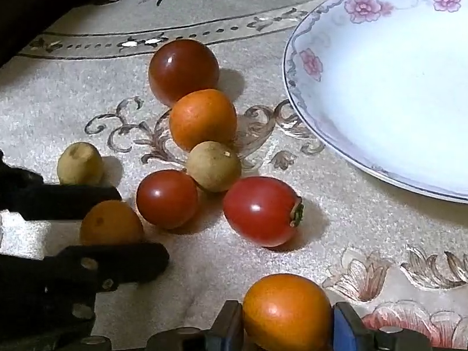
Prompt: closer to camera: the plate or the red tomato at (263, 208)? Format: JSON
Response: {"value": "red tomato"}

Prompt: Do you know how wide the red tomato at (263, 208) is in cm? Format: JSON
Response: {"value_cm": 3}

Prompt: closer to camera: the dark red round fruit at (182, 69) or the orange tomato at (285, 311)? Format: JSON
Response: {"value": "orange tomato"}

